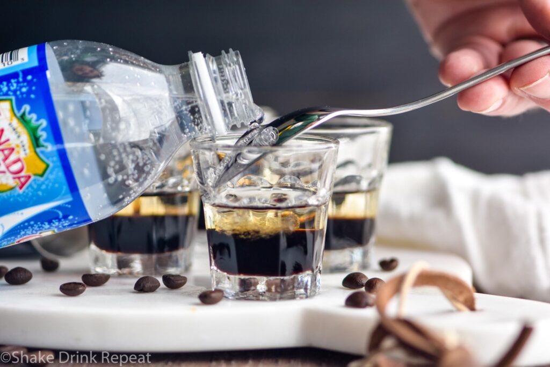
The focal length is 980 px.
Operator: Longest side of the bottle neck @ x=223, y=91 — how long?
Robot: about 3.2 cm
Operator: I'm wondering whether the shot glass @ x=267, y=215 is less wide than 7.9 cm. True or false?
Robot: true
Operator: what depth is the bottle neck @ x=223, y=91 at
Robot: about 37.0 cm
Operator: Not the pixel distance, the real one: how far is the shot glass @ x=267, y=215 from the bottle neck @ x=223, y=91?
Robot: about 5.1 cm
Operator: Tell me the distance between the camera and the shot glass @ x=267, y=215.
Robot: about 35.8 cm
